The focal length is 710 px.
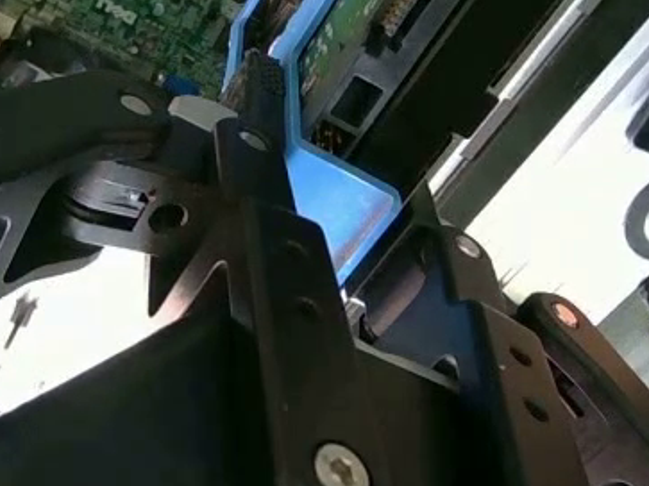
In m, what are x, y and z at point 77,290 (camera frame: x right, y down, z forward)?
(-0.196, 0.038, 0.555)

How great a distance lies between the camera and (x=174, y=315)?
100 millimetres

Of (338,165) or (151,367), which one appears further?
(338,165)

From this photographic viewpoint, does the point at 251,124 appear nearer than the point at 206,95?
Yes

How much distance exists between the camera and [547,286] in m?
0.584

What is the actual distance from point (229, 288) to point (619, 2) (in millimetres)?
245

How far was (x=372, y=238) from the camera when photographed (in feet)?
0.447

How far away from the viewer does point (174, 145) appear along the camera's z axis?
112 millimetres

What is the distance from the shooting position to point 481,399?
0.090 meters

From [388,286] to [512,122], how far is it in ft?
0.627

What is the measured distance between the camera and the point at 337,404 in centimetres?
7.3

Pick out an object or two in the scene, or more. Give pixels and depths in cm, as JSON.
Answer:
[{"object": "blue bracket", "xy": [319, 190], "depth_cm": 12.8}]

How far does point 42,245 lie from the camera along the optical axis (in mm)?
98

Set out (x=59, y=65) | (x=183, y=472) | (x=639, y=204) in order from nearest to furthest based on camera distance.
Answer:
(x=183, y=472) → (x=59, y=65) → (x=639, y=204)

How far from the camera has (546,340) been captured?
0.383ft

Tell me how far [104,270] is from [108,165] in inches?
18.42

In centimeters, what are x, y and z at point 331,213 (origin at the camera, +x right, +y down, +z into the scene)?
(0.1, -0.6, 13.2)

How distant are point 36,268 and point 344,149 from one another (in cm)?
6.4
